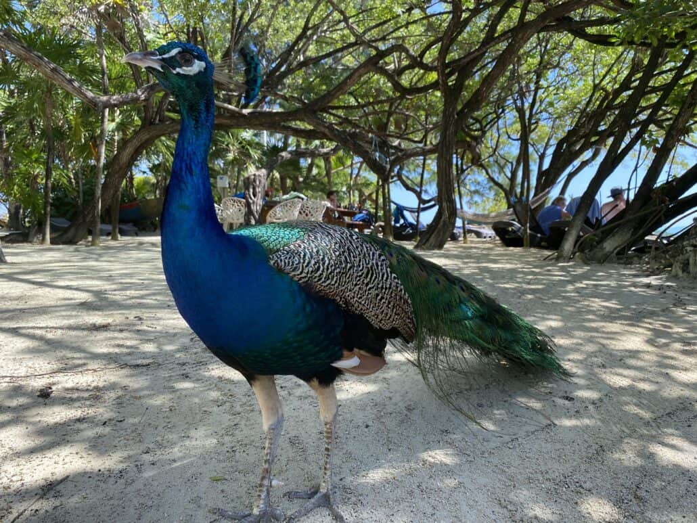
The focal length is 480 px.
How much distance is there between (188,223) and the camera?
1622mm

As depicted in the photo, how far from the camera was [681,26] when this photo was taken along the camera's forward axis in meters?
4.45

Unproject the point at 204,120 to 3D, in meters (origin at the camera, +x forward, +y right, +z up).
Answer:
(1.79, -0.53, 0.52)

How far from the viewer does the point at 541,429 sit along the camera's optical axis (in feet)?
8.06

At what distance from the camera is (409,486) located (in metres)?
2.03

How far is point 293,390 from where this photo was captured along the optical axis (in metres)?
3.02

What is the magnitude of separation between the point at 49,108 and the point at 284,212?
188 inches

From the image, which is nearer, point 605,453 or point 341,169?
point 605,453

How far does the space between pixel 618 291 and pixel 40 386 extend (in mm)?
5327

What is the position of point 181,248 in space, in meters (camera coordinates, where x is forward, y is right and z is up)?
(1.60, -0.55, 0.04)

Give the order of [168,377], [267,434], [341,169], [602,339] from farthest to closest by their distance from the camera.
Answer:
1. [341,169]
2. [602,339]
3. [168,377]
4. [267,434]

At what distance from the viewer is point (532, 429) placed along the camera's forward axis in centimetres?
245

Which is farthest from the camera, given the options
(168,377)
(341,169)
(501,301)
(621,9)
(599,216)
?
(341,169)

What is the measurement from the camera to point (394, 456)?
2.26m

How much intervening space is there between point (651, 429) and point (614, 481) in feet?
1.88

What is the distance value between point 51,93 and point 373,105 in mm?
6318

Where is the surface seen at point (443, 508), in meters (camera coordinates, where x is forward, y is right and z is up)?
(1.89, 0.37, -0.96)

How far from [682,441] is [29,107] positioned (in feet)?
35.2

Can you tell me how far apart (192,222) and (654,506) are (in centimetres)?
206

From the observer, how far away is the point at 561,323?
13.7ft

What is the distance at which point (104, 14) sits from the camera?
8.53 m

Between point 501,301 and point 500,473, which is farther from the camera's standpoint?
point 501,301

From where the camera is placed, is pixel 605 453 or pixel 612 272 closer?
pixel 605 453
